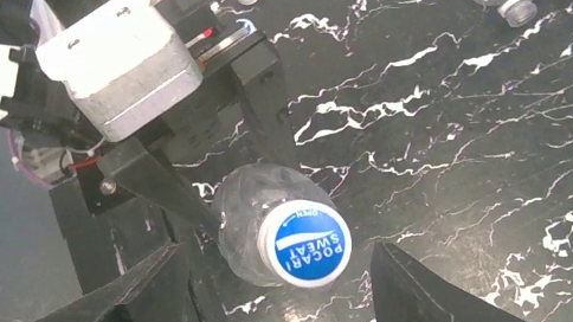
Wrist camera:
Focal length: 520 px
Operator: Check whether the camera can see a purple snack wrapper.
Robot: Nope
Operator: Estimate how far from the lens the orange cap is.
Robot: I can't find the orange cap in this picture.
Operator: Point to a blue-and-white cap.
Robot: (304, 243)
